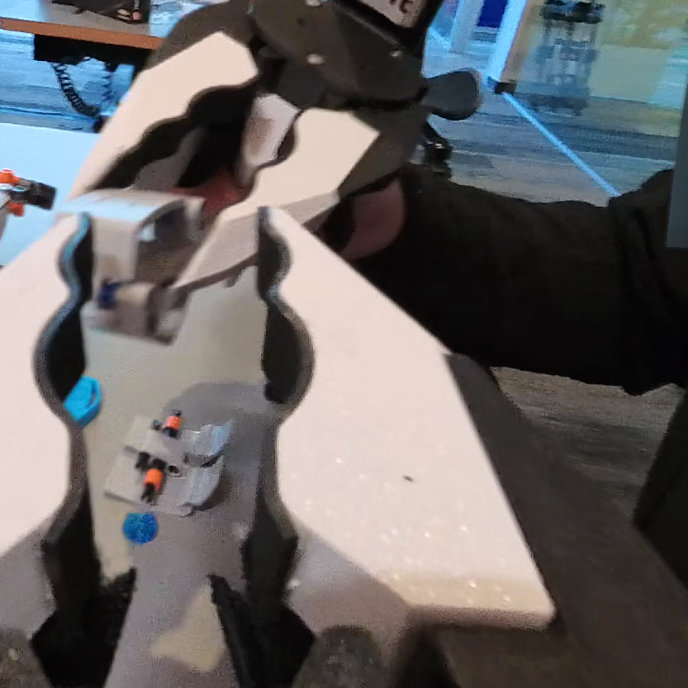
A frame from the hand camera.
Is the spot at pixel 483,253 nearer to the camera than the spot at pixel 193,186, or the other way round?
The spot at pixel 193,186, it seems.
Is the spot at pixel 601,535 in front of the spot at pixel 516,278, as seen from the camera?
yes
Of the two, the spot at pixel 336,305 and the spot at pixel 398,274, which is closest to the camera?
Should be the spot at pixel 336,305.
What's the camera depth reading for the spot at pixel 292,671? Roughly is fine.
Close to 27 cm.
